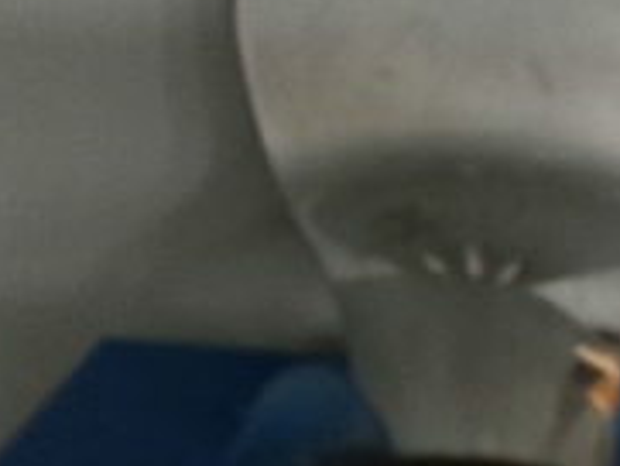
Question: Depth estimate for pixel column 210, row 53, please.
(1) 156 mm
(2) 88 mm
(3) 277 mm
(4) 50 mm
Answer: 2

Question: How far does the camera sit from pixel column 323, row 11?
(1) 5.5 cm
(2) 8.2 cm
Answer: 2

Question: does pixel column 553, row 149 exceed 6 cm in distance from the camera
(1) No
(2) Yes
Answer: 2

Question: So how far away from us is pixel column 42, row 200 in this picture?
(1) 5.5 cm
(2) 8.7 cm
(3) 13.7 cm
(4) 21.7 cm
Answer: 2

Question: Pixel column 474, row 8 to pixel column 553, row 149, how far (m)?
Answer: 0.013 m.

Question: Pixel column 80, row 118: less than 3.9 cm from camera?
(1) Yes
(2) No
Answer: 2

